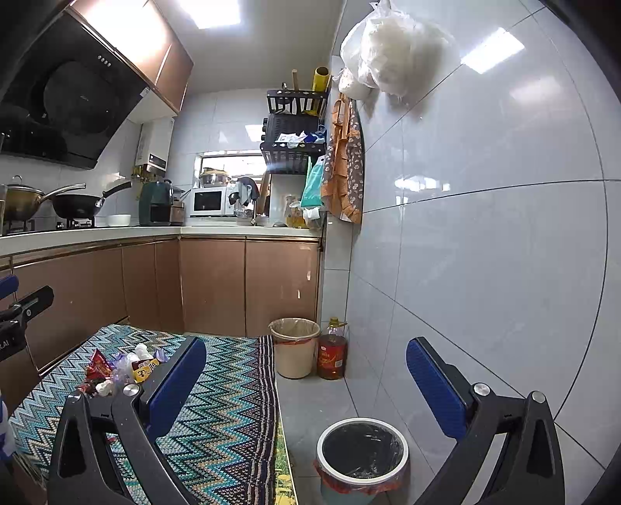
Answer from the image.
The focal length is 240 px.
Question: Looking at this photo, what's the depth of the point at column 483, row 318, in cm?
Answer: 33.0 centimeters

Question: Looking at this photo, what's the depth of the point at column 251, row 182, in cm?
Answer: 166.7 centimeters

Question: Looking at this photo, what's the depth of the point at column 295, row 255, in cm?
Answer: 145.9 centimeters

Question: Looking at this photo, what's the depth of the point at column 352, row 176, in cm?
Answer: 107.0 centimeters

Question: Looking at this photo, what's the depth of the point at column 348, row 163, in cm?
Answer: 108.9 centimeters

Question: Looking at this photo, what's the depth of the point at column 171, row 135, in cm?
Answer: 165.2 centimeters

